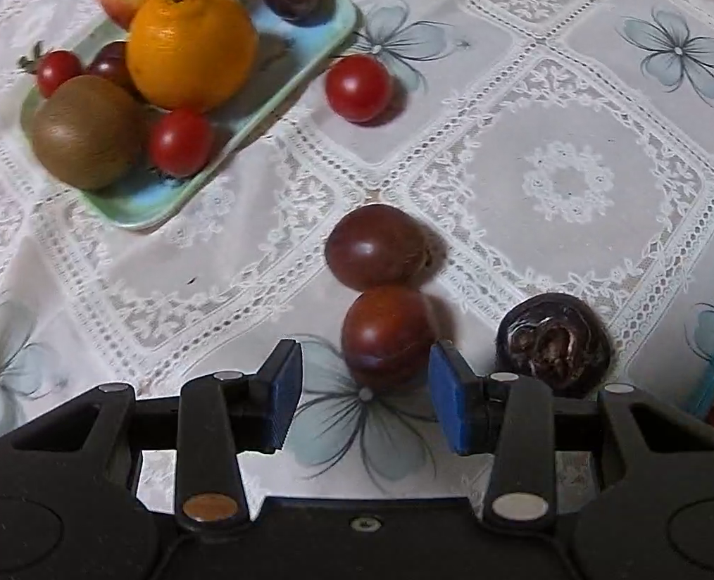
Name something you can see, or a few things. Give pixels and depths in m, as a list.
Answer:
- tablecloth (560, 180): 0.231 m
- kiwi (89, 131): 0.221 m

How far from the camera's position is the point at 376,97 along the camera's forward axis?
0.242 m

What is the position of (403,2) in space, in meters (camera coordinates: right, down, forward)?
(0.027, -0.172, 0.281)

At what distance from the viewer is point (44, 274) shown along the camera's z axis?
9.17 inches

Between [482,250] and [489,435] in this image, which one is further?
[482,250]

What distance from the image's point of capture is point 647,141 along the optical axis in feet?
0.764

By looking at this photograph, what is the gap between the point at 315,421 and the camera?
0.653 feet

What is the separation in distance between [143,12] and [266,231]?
128 mm

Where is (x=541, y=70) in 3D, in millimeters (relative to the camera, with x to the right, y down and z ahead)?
(100, -117, 253)

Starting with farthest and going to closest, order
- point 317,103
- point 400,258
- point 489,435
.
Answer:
1. point 317,103
2. point 400,258
3. point 489,435

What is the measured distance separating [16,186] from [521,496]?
0.986ft

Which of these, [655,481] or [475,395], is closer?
[655,481]

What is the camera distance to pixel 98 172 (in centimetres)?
23.1

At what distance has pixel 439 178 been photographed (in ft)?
0.785

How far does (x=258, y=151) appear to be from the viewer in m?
0.254

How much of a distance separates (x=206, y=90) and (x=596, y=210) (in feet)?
0.645

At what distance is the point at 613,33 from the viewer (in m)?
0.259

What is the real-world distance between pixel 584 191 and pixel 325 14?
7.25 inches
